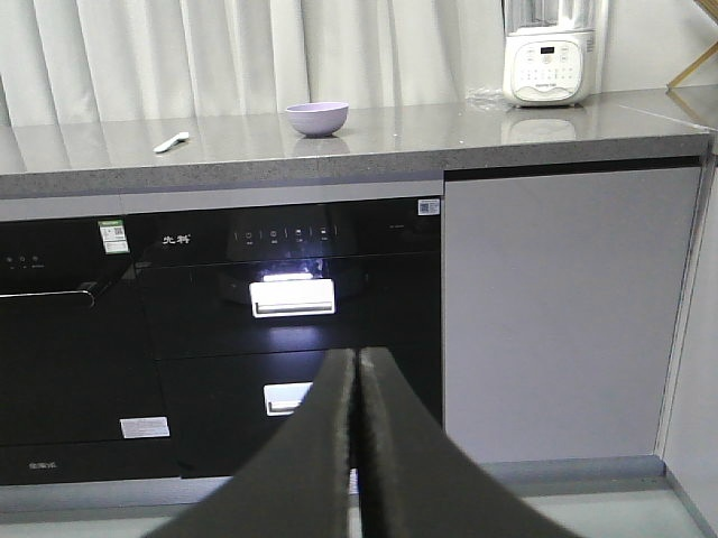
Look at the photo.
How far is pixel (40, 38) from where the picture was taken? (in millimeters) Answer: 1522 millimeters.
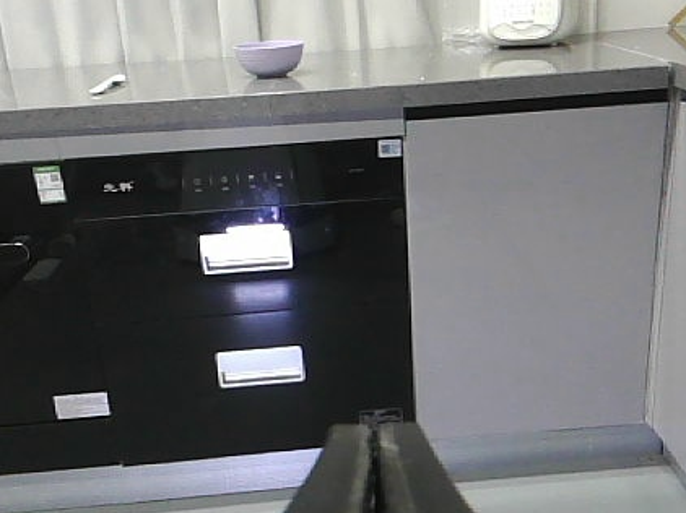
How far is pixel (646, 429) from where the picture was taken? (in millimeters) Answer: 1647 millimeters.
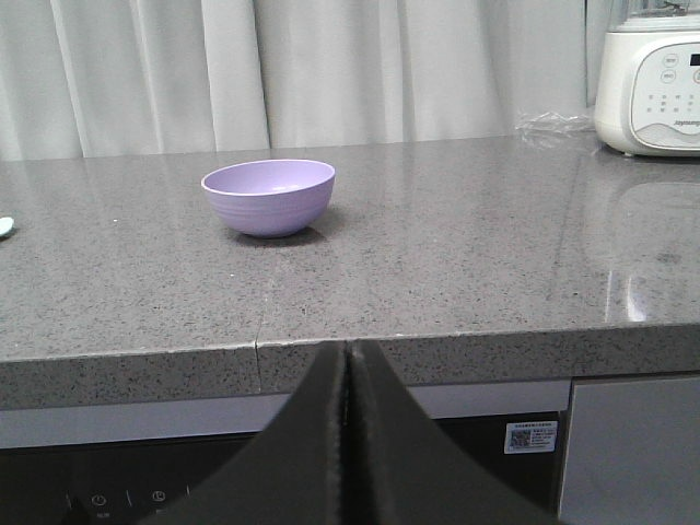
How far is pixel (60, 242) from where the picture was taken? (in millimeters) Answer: 568 millimeters.
